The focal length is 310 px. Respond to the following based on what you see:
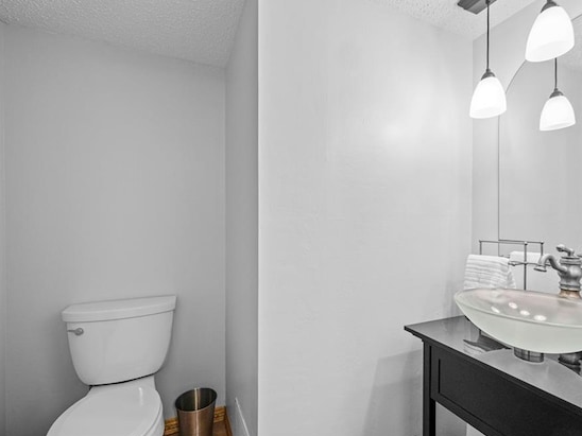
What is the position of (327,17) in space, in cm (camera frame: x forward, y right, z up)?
(123, 15, 81)

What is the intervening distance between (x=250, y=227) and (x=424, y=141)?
0.91m

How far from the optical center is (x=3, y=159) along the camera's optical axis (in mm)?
1571

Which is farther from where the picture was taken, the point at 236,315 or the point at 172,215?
the point at 172,215

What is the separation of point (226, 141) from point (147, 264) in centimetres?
86

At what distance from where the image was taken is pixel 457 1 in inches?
51.9

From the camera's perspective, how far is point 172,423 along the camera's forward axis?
72.0 inches

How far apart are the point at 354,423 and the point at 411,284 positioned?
2.07ft

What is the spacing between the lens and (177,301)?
1869 millimetres

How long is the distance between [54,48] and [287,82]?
1.35m

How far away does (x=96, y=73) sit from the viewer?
172 centimetres

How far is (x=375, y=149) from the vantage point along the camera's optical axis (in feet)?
4.36

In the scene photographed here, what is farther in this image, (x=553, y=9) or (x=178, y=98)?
(x=178, y=98)

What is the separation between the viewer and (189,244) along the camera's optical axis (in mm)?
1897

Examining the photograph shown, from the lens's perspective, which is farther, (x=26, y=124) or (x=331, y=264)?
(x=26, y=124)

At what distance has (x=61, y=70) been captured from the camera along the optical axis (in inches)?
65.2

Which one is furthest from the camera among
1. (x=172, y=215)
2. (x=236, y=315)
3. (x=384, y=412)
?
(x=172, y=215)

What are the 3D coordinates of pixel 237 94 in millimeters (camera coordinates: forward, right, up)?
(1551, -265, 616)

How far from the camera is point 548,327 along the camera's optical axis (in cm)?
72

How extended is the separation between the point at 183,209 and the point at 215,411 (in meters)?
1.25

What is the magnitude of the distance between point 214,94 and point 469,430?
7.51ft

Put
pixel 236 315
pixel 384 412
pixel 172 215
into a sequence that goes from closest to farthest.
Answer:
1. pixel 384 412
2. pixel 236 315
3. pixel 172 215

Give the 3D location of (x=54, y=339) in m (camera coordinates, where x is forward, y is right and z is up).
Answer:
(1.65, -1.22, -0.63)
